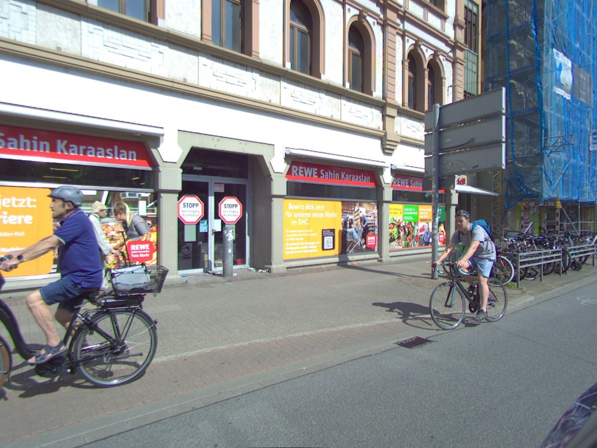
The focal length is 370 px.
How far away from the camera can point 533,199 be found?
18519 millimetres

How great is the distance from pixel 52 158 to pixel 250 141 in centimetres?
422

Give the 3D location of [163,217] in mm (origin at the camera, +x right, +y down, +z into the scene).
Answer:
(-2857, -126, 7784)

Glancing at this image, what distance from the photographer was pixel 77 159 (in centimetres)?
688

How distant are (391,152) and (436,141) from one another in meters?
3.40

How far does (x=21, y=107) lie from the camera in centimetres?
609

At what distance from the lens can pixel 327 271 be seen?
10.2 metres

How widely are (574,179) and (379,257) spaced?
14.2 metres

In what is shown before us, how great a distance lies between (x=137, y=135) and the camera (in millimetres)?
7420

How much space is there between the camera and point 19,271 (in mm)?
2995

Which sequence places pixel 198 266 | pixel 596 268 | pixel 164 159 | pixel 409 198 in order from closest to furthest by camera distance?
1. pixel 164 159
2. pixel 198 266
3. pixel 596 268
4. pixel 409 198

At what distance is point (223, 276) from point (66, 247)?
591 centimetres

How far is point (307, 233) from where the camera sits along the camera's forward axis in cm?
1072

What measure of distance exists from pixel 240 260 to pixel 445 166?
5923 millimetres

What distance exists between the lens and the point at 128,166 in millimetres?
7519

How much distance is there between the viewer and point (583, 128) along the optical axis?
20.7 metres

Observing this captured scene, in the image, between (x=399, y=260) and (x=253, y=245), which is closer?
(x=253, y=245)

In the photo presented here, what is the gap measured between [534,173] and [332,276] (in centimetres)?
1446

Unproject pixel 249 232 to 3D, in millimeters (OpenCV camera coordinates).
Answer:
(-1363, 236, 10277)

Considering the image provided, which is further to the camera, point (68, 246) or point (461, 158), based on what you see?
point (461, 158)

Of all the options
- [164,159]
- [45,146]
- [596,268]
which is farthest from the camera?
[596,268]

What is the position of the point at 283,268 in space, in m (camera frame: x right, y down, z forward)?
(-0.39, 1.12, 9.78)

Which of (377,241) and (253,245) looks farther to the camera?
(377,241)
